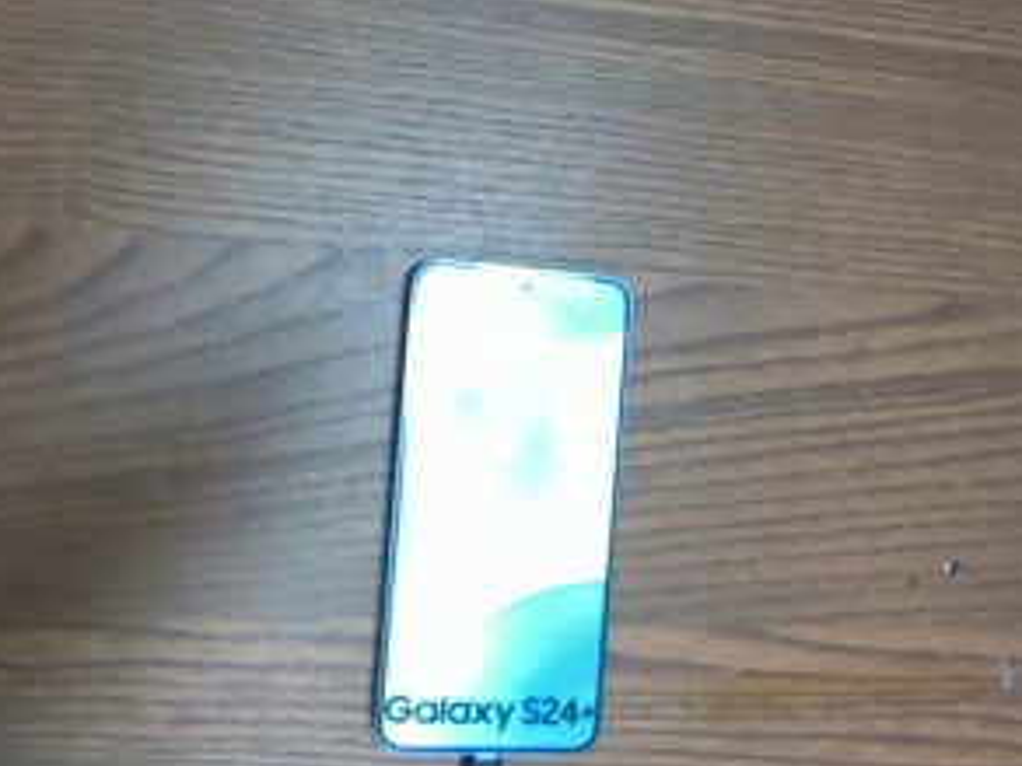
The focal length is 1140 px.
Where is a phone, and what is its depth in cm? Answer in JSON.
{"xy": [516, 330], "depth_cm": 37.4}
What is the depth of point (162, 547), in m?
0.36
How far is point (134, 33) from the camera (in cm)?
36.2
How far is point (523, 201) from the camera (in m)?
0.39
